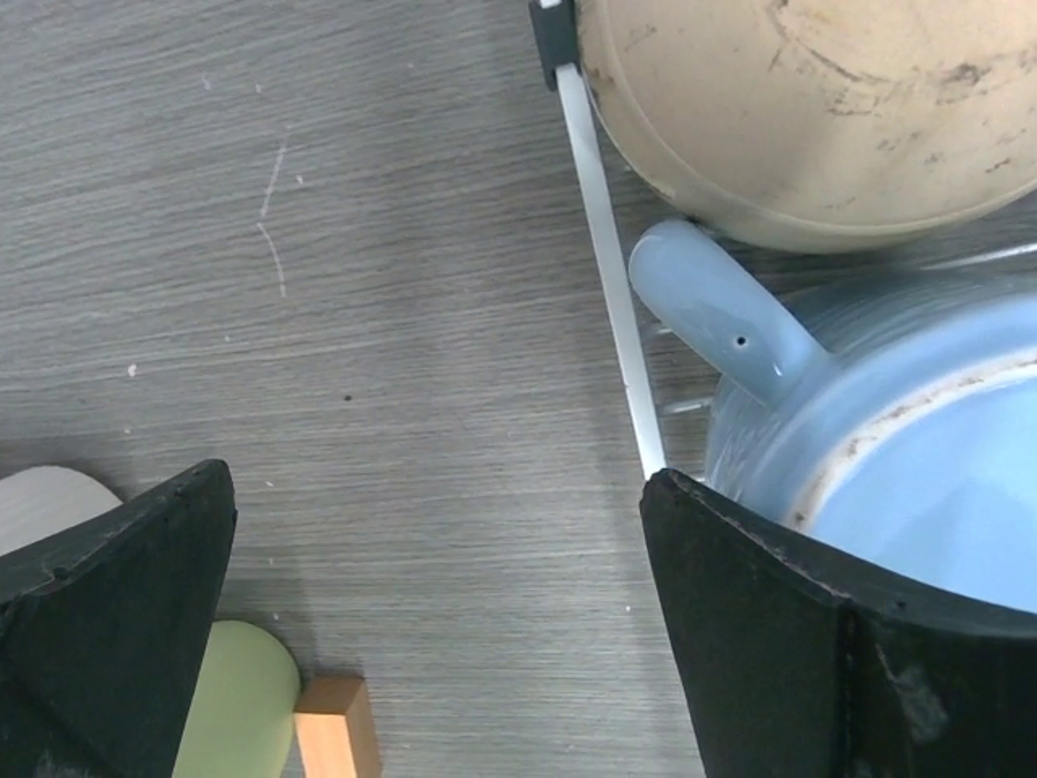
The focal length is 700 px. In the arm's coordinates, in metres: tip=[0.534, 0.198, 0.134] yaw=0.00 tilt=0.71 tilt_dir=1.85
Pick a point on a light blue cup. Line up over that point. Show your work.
Light blue cup: pixel (929, 433)
Going straight down, the gripper lands at: (513, 387)
Offset right in the image ~ 0.088 m
Offset up in the image ~ 0.018 m (measured parallel to the ground, though from here the point appears below the landing spot)
Image right, in the arm's axes = (cos(yaw), sin(yaw)) = (cos(0.00), sin(0.00)) = (1.000, 0.000)
Image up, in the arm's axes = (-sin(yaw), cos(yaw)) = (0.000, 1.000)
Move = offset right * image right + offset up * image up = 0.088 * (1.000, 0.000) + 0.018 * (0.000, 1.000) = (0.088, 0.018) m
Target = tip + move = (0.534, 0.198) + (0.088, 0.018) = (0.622, 0.216) m
Length of the move = sqrt(0.088**2 + 0.018**2) = 0.090 m
Lined up to begin with (within 0.02 m)? 0.090 >= 0.02, so no
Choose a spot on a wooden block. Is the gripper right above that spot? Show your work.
Wooden block: pixel (336, 736)
Going straight down, the gripper lands at: (513, 387)
Offset right in the image ~ -0.069 m
Offset up in the image ~ -0.148 m
Image right, in the arm's axes = (cos(yaw), sin(yaw)) = (cos(0.00), sin(0.00)) = (1.000, 0.000)
Image up, in the arm's axes = (-sin(yaw), cos(yaw)) = (0.000, 1.000)
Move = offset right * image right + offset up * image up = -0.069 * (1.000, 0.000) + (-0.148) * (0.000, 1.000) = (-0.069, -0.148) m
Target = tip + move = (0.534, 0.198) + (-0.069, -0.148) = (0.465, 0.050) m
Length of the move = sqrt((-0.069)**2 + (-0.148)**2) = 0.163 m
Lined up (within 0.02 m)? 0.163 >= 0.02, so no
